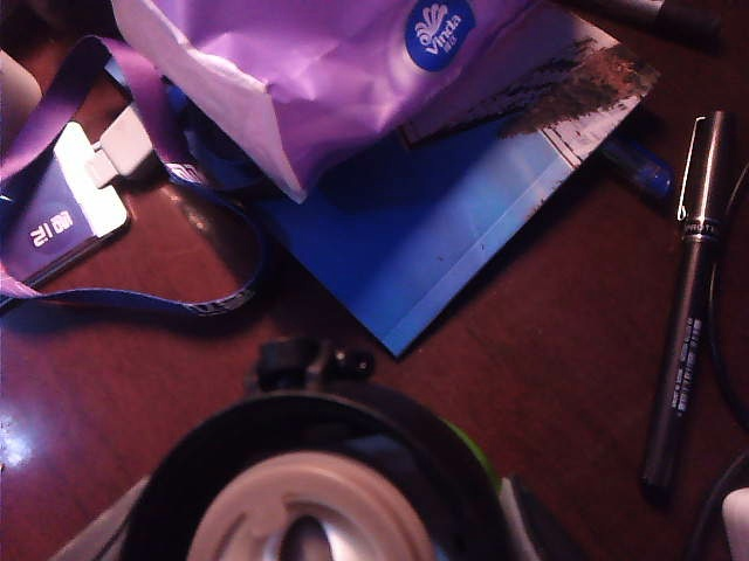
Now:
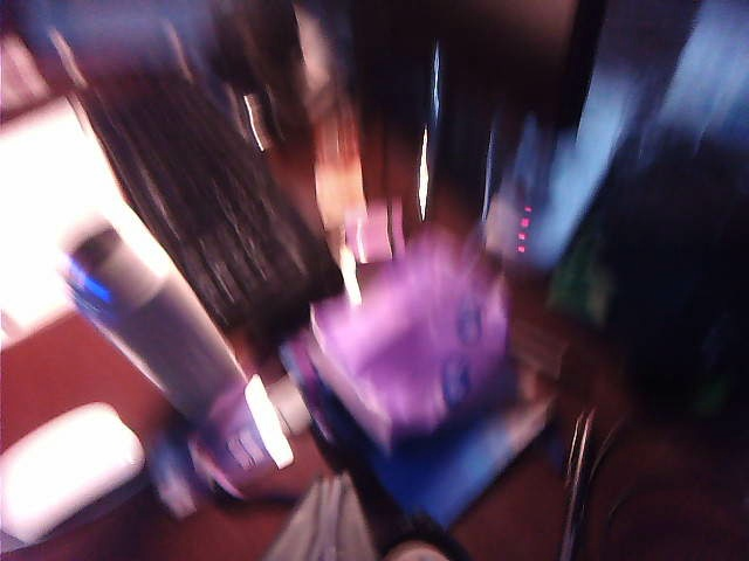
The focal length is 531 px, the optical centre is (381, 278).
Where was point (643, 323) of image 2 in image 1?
out of view
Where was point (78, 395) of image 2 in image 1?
out of view
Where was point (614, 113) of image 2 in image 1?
out of view
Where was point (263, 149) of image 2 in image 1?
out of view
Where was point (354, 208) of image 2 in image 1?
out of view
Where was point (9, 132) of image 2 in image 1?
out of view
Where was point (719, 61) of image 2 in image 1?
out of view
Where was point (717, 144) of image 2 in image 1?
out of view
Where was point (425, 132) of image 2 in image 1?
out of view
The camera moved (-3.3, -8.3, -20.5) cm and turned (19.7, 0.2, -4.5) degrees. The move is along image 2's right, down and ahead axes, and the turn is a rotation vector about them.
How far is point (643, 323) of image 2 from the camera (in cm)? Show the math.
Match in image 1: out of view, so can't triangulate
Depth by eye ≈ 42.5 cm
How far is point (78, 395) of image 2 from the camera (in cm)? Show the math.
Match in image 1: out of view, so can't triangulate
Depth by eye ≈ 49.1 cm
